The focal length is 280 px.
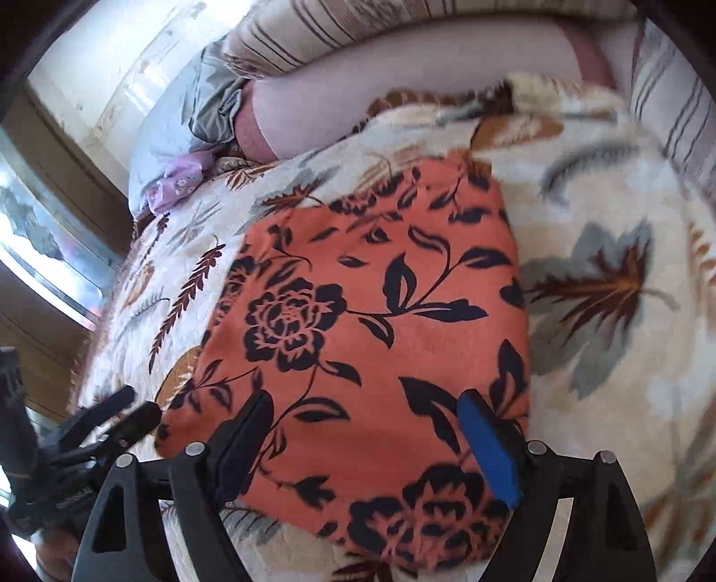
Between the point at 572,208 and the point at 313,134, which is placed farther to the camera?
the point at 313,134

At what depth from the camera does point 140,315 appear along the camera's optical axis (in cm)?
39.8

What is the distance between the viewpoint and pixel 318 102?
1.282 feet

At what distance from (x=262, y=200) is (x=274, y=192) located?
23mm

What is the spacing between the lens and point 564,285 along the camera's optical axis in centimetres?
16.6

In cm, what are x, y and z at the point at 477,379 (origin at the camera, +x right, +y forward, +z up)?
(5.6, 12.4, -3.2)

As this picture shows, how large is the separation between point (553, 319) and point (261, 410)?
7.28 inches

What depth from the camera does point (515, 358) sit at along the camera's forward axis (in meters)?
0.121

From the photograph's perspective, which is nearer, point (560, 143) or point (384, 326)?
point (384, 326)

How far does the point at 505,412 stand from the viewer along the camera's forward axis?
4.38 inches

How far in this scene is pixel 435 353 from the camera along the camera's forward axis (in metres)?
0.140

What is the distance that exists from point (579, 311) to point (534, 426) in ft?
0.289

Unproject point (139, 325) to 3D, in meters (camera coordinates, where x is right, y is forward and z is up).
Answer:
(-0.408, 0.380, -0.020)

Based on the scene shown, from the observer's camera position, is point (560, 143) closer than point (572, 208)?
No

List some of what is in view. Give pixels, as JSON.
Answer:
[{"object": "orange floral garment", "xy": [372, 323]}]

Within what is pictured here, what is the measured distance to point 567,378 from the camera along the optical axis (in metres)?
0.135

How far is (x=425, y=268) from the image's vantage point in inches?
6.61

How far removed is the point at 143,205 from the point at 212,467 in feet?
2.637
